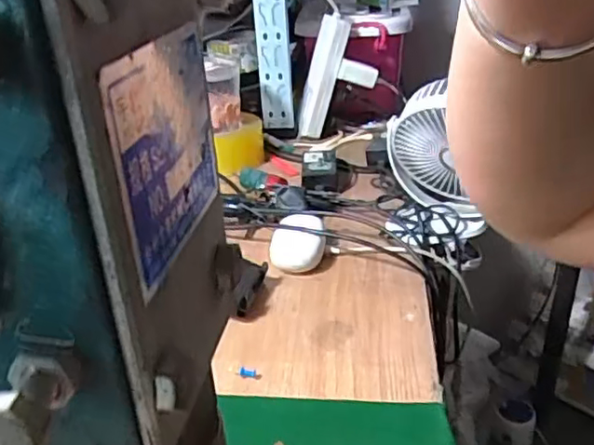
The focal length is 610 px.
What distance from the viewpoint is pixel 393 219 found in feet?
2.32

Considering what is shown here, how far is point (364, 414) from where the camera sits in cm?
45.7

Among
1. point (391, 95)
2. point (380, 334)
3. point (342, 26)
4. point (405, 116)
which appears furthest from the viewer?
point (391, 95)

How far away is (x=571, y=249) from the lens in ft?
0.99

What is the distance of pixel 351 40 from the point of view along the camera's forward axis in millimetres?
1010

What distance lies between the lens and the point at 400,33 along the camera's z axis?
1039mm

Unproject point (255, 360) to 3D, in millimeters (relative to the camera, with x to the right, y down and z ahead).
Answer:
(-35, 117, 514)

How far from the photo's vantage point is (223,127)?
895 millimetres

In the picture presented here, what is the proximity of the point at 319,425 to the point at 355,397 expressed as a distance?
3.8 centimetres

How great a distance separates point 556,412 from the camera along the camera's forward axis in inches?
55.22

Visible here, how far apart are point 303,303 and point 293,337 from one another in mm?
47

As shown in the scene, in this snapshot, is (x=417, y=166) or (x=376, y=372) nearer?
(x=376, y=372)

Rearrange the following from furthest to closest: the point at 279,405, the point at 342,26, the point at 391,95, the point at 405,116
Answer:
1. the point at 391,95
2. the point at 342,26
3. the point at 405,116
4. the point at 279,405

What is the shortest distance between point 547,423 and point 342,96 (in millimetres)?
912

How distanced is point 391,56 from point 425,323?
0.63 meters

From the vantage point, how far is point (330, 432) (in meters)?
0.44

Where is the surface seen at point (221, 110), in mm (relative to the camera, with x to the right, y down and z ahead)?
(-107, -158, 868)

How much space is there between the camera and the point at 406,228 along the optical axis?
2.242ft

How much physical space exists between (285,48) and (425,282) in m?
0.50

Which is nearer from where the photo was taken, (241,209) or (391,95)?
(241,209)

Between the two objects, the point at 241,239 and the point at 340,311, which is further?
the point at 241,239

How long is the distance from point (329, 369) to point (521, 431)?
3.264 feet

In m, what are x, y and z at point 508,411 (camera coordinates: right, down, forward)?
(0.452, 0.403, 1.314)
